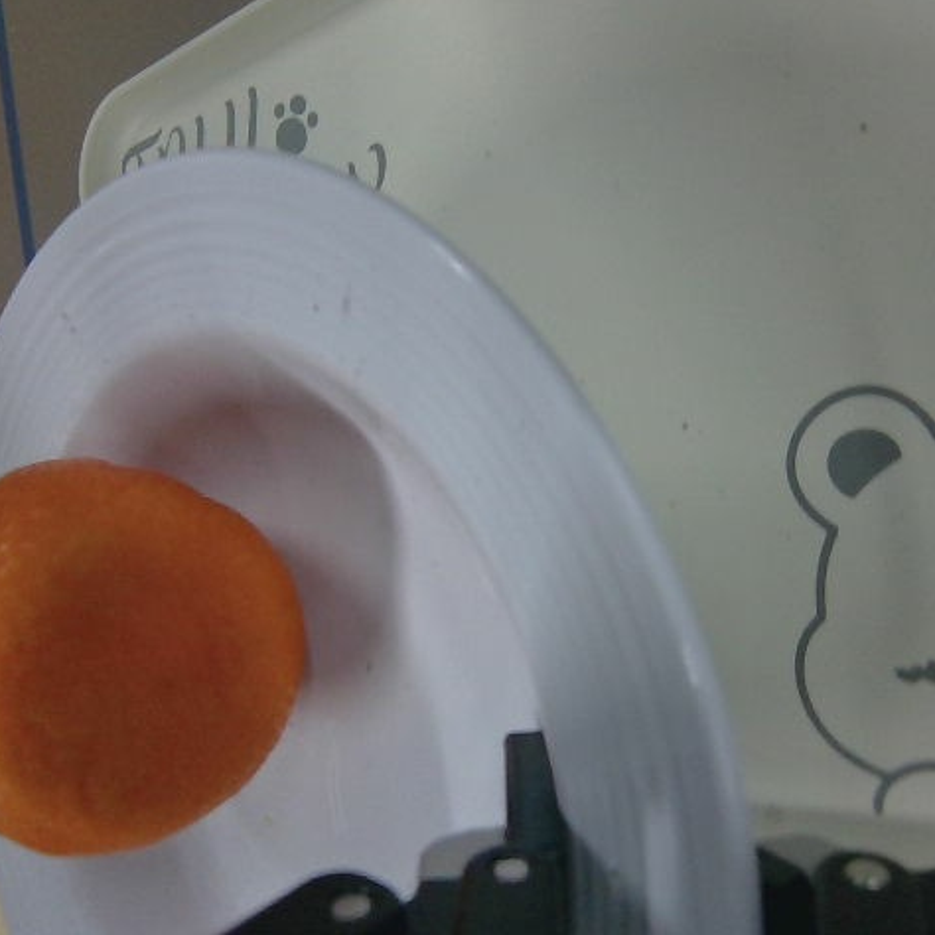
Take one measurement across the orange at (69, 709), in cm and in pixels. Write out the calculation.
Actual size ≈ 7.0 cm
Edges: (11, 837), (175, 480)
Apparent size = √((175 - 11)² + (837 - 480)²) = 393 px
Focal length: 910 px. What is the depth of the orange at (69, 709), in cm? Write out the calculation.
Distance = focal length × actual size / apparent size = 910 × 7.0 / 393 = 16.2 cm
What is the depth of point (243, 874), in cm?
21.1
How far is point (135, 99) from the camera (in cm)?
34.5
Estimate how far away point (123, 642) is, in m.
0.16
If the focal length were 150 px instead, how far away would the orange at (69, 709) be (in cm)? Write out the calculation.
Distance = focal length × actual size / apparent size = 150 × 7.0 / 393 = 2.7 cm
